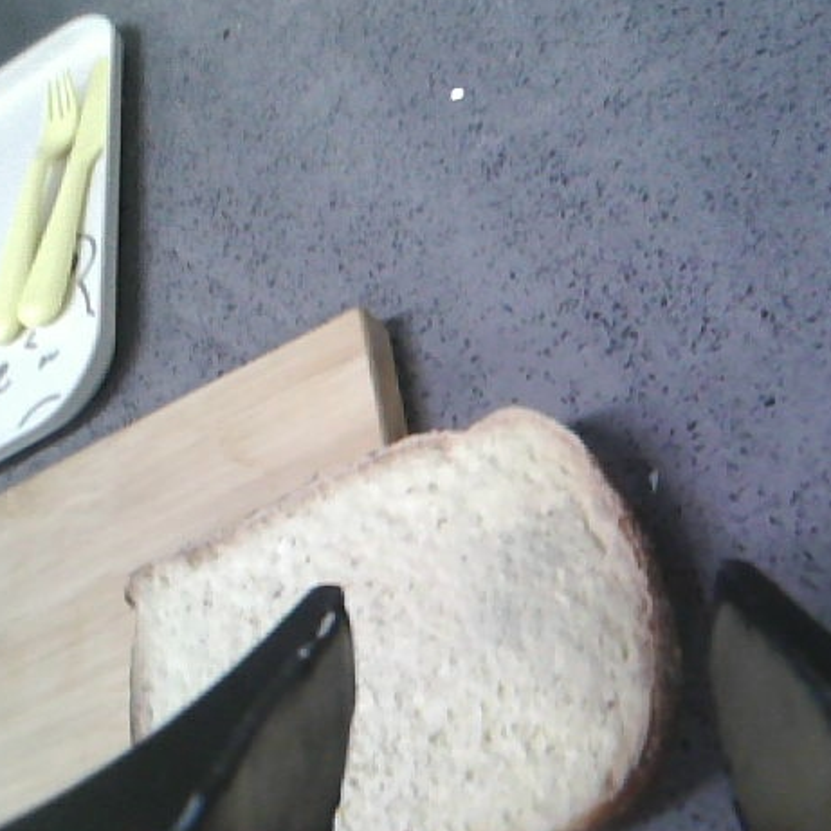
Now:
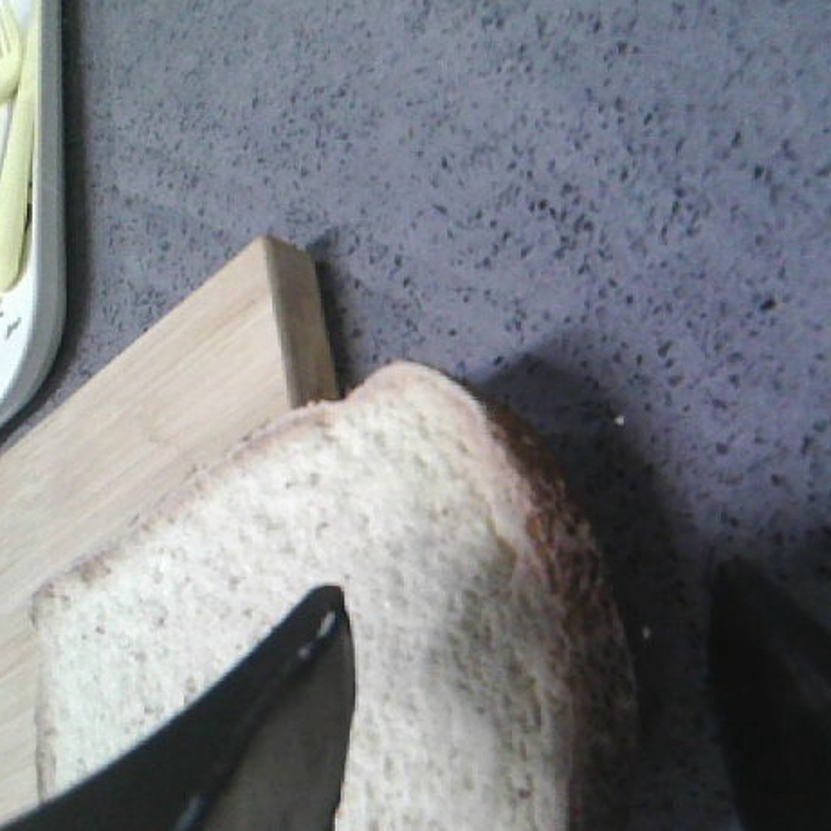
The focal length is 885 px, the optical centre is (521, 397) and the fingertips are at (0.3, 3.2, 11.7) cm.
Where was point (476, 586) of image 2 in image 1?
[576, 565]
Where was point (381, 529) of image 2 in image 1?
[494, 524]
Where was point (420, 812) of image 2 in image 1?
[528, 720]
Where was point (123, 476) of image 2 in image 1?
[201, 489]
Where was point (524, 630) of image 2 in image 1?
[614, 594]
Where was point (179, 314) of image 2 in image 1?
[266, 362]
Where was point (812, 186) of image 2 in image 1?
[802, 328]
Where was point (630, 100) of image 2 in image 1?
[669, 251]
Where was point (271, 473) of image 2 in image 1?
[393, 481]
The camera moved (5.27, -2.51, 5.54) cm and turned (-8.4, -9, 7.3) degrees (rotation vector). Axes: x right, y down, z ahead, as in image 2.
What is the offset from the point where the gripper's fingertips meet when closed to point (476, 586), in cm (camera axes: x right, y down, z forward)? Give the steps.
In image 1: (576, 565)
Lens distortion: small
With the camera's turn undone = (576, 565) rotated by (8.4, 9, -7.3) degrees = (729, 418)
Disparity in x = 729 - 476 = 253 px
Pixels from centre = 729 - 521 = 208 px
Depth = (focal length * move right - pixels from centre * move ahead) / disparity = (885 * 5.27 - 208 * 5.54) / 253 = (4663.95 - 1152.32) / 253 = 3511.63 / 253 = 13.9 cm
Right of the camera = (x - centre x) * depth / focal length = (476 - 521) * 13.9 / 885 = -0.7 cm
Down from the camera = (y - centre y) * depth / focal length = (586 - 397) * 13.9 / 885 = 3.0 cm
From the fingertips = (right, down, depth) - fingertips = (-0.7, 3.0, 13.9) - (0.3, 3.2, 11.7) = (-1.0, -0.2, 2.2) cm
Would closing now pinch that exact spot? no
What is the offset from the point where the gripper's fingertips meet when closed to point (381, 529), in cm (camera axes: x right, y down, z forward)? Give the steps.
In image 1: (494, 524)
Lens distortion: small
With the camera's turn undone = (494, 524) rotated by (8.4, 9, -7.3) degrees = (641, 388)
Disparity in x = 641 - 381 = 260 px
Pixels from centre = 641 - 521 = 120 px
Depth = (focal length * move right - pixels from centre * move ahead) / disparity = (885 * 5.27 - 120 * 5.54) / 260 = (4663.95 - 664.8) / 260 = 3999.15 / 260 = 15.4 cm
Right of the camera = (x - centre x) * depth / focal length = (381 - 521) * 15.4 / 885 = -2.4 cm
Down from the camera = (y - centre y) * depth / focal length = (529 - 397) * 15.4 / 885 = 2.3 cm
From the fingertips = (right, down, depth) - fingertips = (-2.4, 2.3, 15.4) - (0.3, 3.2, 11.7) = (-2.7, -0.9, 3.7) cm
Would closing now pinch that exact spot? no
